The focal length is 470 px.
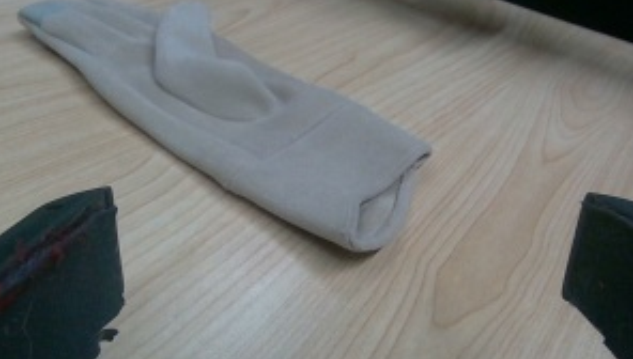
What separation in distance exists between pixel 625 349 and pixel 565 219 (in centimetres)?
13.7

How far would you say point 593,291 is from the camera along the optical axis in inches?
3.34

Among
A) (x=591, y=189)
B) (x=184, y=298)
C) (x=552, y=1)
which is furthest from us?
(x=552, y=1)

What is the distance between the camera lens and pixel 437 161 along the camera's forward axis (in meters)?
0.22

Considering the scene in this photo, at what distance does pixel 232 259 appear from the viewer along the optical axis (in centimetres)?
15.9

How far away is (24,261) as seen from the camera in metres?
0.06

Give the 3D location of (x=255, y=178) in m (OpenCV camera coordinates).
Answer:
(-0.026, 0.000, 0.193)

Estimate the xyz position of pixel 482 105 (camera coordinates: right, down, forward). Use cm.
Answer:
(9.6, -4.3, 27.4)

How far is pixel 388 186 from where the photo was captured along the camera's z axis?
19.8cm

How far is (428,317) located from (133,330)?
0.303ft

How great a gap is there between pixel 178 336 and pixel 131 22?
0.20 metres

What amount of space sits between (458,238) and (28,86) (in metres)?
0.21

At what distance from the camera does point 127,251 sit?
15.5 cm

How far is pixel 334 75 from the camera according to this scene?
0.28 m

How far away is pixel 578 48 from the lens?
373 mm

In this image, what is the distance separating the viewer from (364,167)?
206 millimetres

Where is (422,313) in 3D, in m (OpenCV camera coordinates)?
(0.035, 0.044, 0.153)

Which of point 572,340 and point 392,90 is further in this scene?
point 392,90

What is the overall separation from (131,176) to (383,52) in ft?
0.64

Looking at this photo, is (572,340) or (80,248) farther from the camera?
(572,340)

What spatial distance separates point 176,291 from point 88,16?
0.19 m

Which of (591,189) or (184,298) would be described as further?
(591,189)

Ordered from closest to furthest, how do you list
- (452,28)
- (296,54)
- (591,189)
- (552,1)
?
(591,189) < (296,54) < (452,28) < (552,1)
